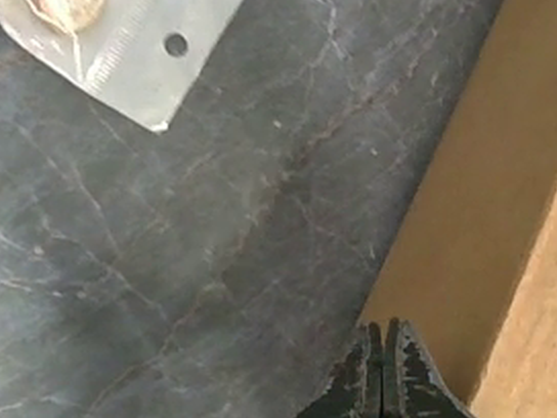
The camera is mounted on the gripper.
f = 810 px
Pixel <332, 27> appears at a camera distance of 23cm.
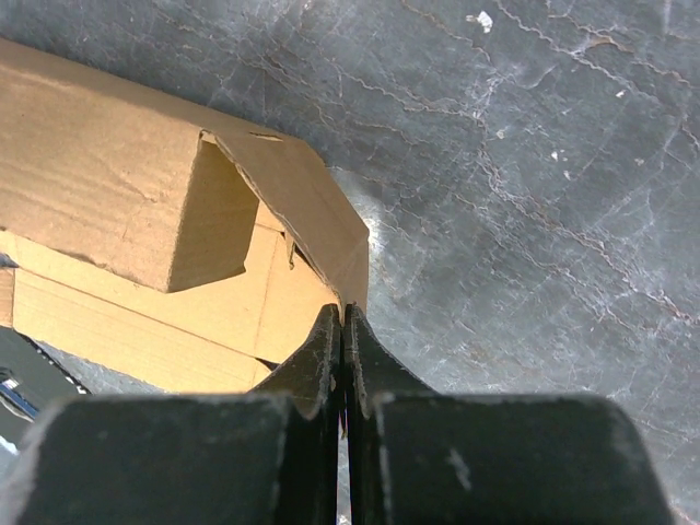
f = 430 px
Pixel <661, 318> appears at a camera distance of 21cm.
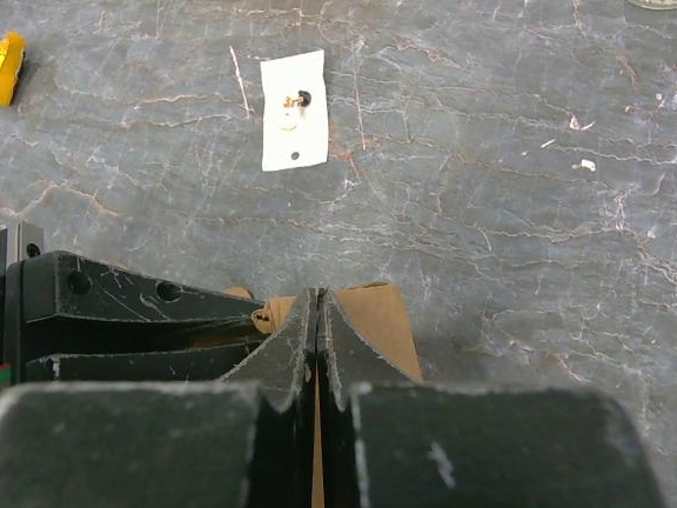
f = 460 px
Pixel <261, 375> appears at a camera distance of 8cm.
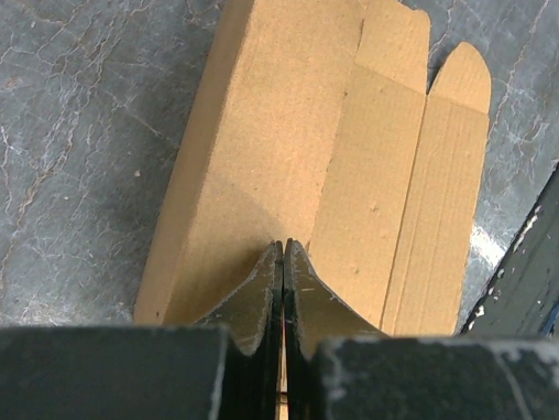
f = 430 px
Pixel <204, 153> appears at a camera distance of 14cm.
